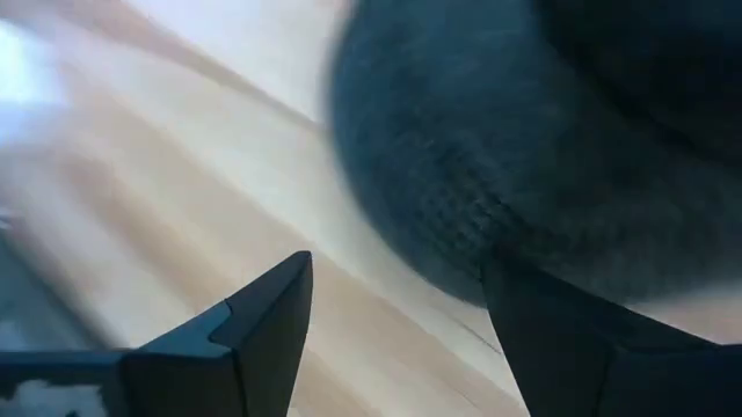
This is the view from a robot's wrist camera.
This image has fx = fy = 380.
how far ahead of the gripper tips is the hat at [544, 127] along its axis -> Approx. 1.8 cm.
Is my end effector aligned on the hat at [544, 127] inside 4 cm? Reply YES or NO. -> NO
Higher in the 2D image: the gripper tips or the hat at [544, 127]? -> The hat at [544, 127].
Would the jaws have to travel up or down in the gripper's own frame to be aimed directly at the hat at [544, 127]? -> Up.
